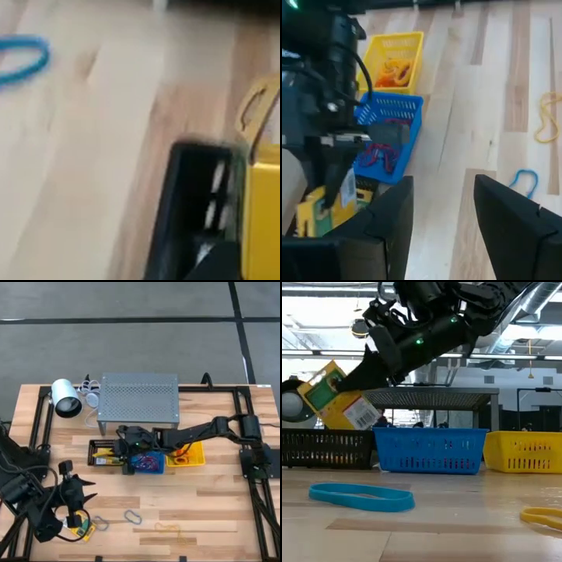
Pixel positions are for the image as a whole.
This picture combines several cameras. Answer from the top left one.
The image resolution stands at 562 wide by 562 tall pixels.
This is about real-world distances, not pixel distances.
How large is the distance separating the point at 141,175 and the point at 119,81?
2.93 inches

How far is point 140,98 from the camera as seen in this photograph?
1.004ft

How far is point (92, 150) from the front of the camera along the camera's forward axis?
278 millimetres

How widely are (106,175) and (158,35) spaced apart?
12.5 centimetres

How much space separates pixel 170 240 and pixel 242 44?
19.5 cm

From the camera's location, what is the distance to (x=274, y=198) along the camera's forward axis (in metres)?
0.082

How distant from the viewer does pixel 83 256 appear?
0.769ft

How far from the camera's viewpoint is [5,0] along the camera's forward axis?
369 millimetres

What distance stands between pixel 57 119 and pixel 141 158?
0.055m

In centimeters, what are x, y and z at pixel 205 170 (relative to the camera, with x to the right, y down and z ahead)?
(2.8, 1.3, 20.9)

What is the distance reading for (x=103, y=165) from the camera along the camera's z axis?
271 mm

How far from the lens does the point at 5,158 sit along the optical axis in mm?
274

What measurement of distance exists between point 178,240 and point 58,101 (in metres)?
0.134

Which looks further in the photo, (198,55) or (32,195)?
(198,55)

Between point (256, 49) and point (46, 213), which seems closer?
point (46, 213)

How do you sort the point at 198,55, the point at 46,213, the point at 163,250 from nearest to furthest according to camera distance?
the point at 163,250
the point at 46,213
the point at 198,55

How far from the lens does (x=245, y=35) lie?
0.352 metres

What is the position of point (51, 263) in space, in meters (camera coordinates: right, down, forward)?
(-0.040, 0.057, 0.232)

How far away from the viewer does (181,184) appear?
20.4cm

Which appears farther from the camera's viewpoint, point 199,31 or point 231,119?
point 199,31

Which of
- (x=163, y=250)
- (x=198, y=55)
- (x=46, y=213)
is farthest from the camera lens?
(x=198, y=55)

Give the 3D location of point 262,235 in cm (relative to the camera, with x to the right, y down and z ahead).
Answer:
(2.1, 1.6, 8.2)

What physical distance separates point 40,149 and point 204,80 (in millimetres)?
111
